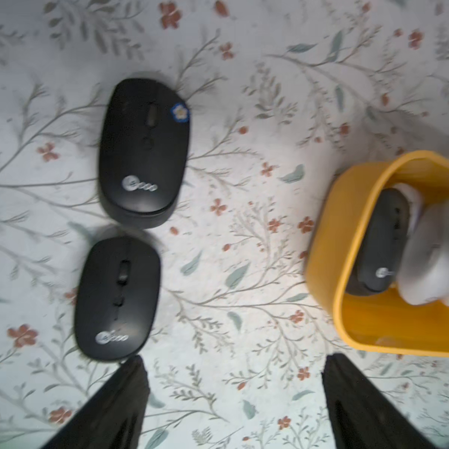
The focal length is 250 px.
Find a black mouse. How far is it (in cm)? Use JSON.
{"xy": [145, 131], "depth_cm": 16.5}
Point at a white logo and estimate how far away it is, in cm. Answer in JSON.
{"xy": [130, 183], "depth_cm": 16.5}
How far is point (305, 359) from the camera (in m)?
0.287
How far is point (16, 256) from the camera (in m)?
0.179
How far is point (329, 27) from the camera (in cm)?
21.4
